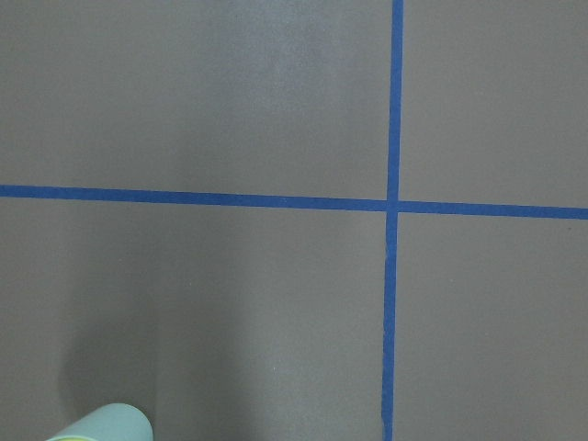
### Depth reading at the point at [517, 420]? Roughly is fine. Reply in plain English.
Its depth is about 367 mm.

### Need depth of the point at [277, 73] from the camera. Roughly is fine. Reply in plain English.
It's about 368 mm away.

### Estimate the camera's range to the point at [74, 245]. Roughly is fine. Reply in plain English.
About 352 mm from the camera.

